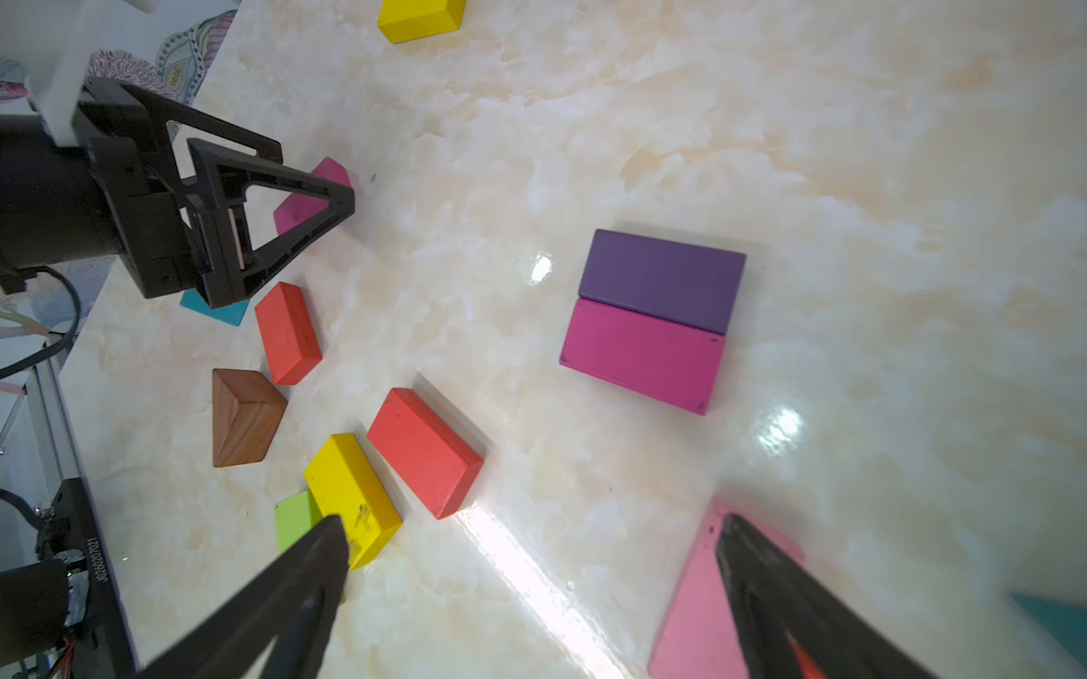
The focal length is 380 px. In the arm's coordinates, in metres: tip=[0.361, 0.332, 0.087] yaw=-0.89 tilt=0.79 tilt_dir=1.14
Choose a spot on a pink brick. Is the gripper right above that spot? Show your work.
Pink brick: pixel (693, 611)
Spot straight below the gripper: (604, 493)
Offset right in the picture ≈ 0.033 m
Offset up in the picture ≈ -0.031 m
Picture right, in the arm's axes = (cos(yaw), sin(yaw)) = (cos(-0.89), sin(-0.89)) = (0.629, -0.777)
Picture up, in the arm's axes = (-sin(yaw), cos(yaw)) = (0.777, 0.629)
Move = offset right × picture right + offset up × picture up = 0.033 × (0.629, -0.777) + (-0.031) × (0.777, 0.629) = (-0.003, -0.045) m
Target = tip + move = (0.361, 0.332) + (-0.003, -0.045) = (0.358, 0.287) m
Distance to move = √((-0.003)² + (-0.045)²) = 0.045 m
Lined up (within 0.02 m)? 0.045 ≥ 0.02, so no
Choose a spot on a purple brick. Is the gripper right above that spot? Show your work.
Purple brick: pixel (660, 280)
Spot straight below the gripper: (604, 493)
Offset right in the picture ≈ 0.029 m
Offset up in the picture ≈ 0.079 m
Picture right, in the arm's axes = (cos(yaw), sin(yaw)) = (cos(-0.89), sin(-0.89)) = (0.629, -0.777)
Picture up, in the arm's axes = (-sin(yaw), cos(yaw)) = (0.777, 0.629)
Move = offset right × picture right + offset up × picture up = 0.029 × (0.629, -0.777) + 0.079 × (0.777, 0.629) = (0.080, 0.027) m
Target = tip + move = (0.361, 0.332) + (0.080, 0.027) = (0.441, 0.359) m
Distance to move = √(0.080² + 0.027²) = 0.084 m
Lined up (within 0.02 m)? 0.084 ≥ 0.02, so no
